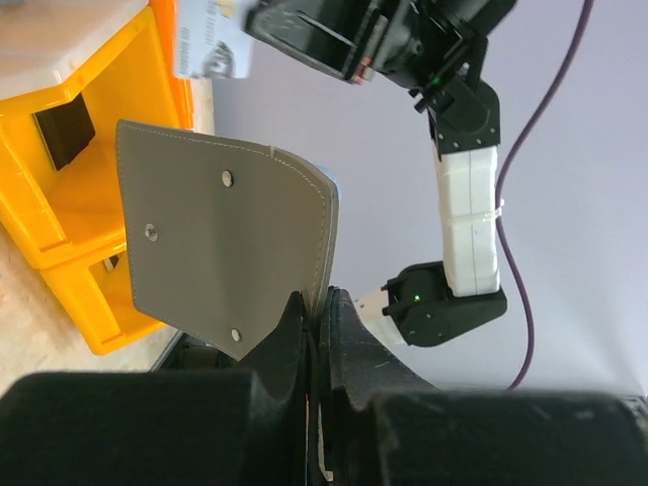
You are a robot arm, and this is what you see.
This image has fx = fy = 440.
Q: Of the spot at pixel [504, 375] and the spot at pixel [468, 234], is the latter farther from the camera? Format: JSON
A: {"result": false}
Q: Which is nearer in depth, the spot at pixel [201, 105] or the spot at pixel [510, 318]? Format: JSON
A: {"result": "spot at pixel [201, 105]"}
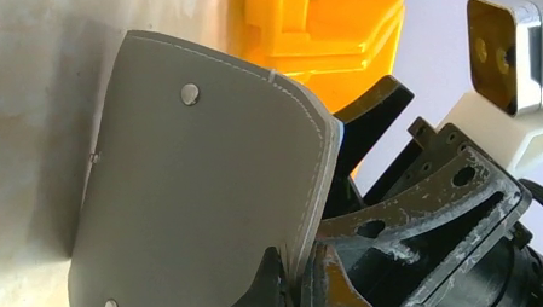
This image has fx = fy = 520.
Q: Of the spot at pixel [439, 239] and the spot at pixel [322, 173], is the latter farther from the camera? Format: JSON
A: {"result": false}
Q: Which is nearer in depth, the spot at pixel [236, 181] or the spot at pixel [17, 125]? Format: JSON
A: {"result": "spot at pixel [236, 181]"}
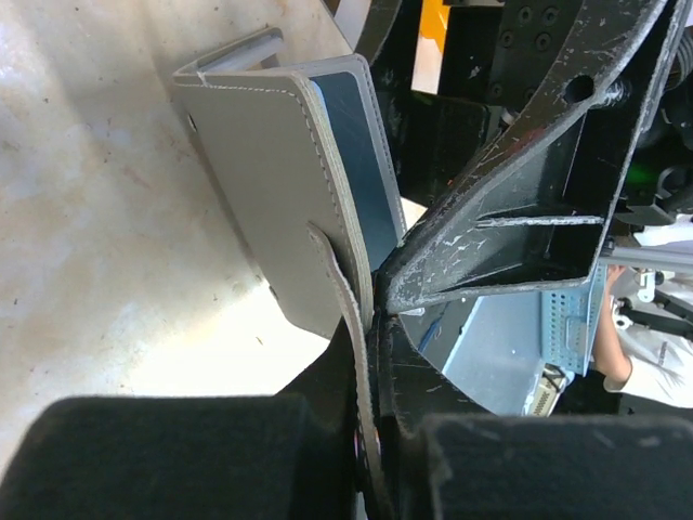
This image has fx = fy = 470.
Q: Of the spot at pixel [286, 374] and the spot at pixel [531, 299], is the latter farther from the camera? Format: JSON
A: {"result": true}
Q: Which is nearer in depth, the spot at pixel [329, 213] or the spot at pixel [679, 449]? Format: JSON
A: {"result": "spot at pixel [679, 449]"}
